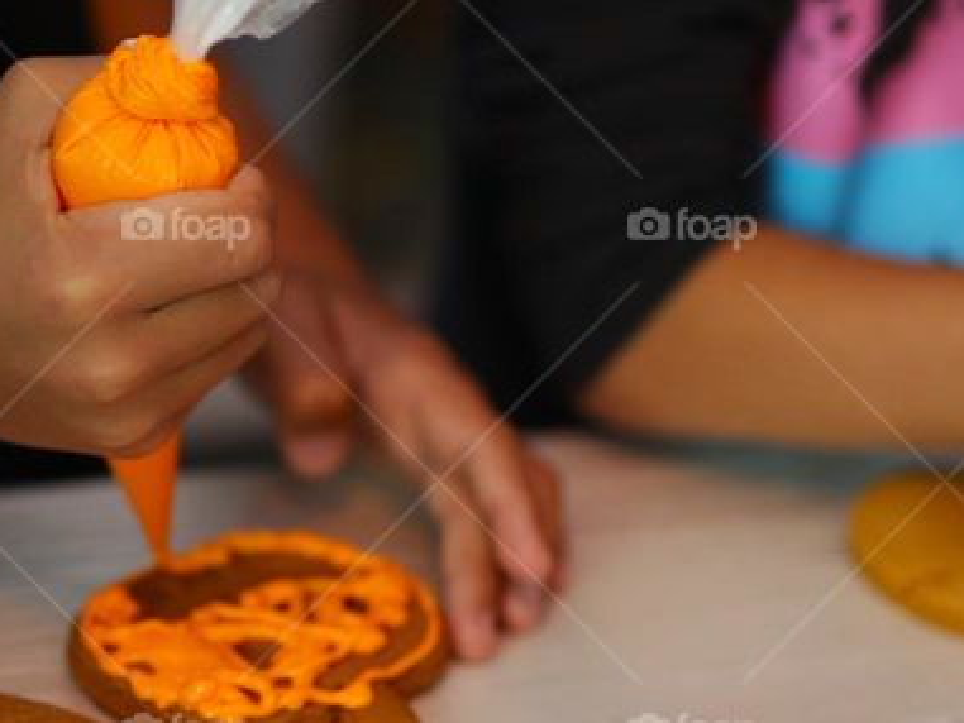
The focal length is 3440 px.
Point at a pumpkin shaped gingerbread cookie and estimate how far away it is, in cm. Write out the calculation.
Location: (266, 648)
Endpoints: (69, 643), (444, 653)
Apparent size = sqrt((444 - 69)**2 + (653 - 643)**2) = 375 px
Real size ~ 8.8 cm
Depth = focal length * real size / apparent size = 3440 * 8.8 / 375 = 80.7 cm
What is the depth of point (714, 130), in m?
0.936
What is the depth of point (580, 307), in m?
0.950
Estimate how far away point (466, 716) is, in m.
0.802
